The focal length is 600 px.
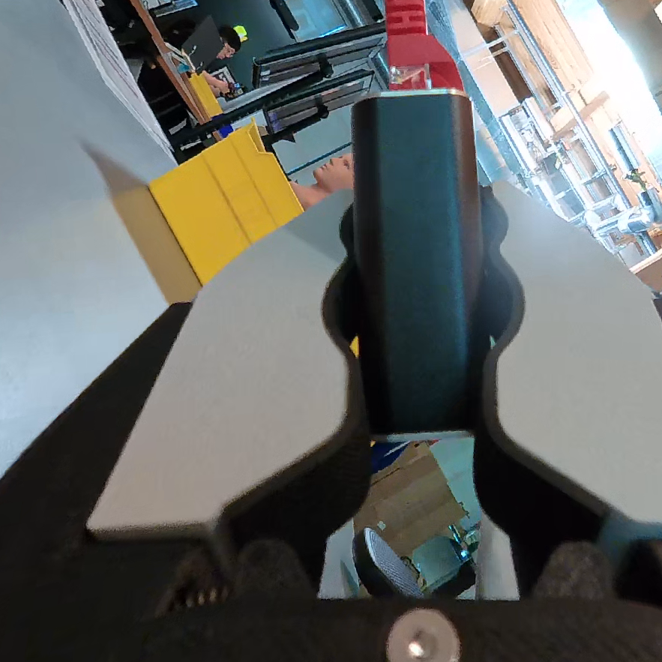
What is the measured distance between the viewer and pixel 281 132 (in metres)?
1.717

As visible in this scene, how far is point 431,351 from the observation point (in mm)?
99

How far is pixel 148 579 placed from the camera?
0.067 metres

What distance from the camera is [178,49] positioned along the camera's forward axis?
3.691 meters

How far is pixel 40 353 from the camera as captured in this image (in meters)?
0.203

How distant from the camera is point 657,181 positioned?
3.096 meters

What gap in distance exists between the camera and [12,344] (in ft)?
0.625
